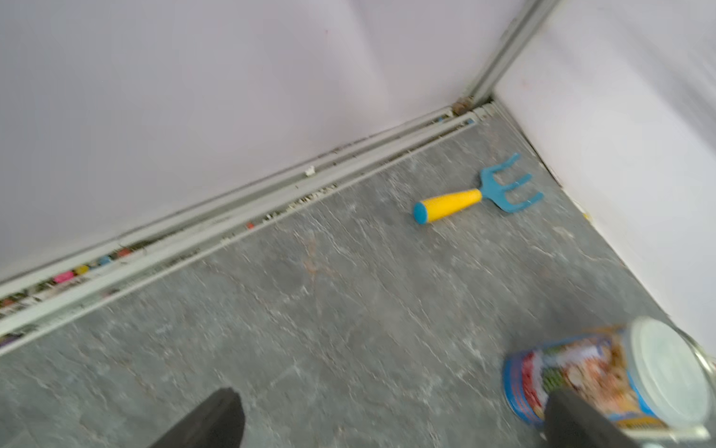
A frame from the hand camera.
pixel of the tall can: (619, 377)
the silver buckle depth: Silver buckle not visible
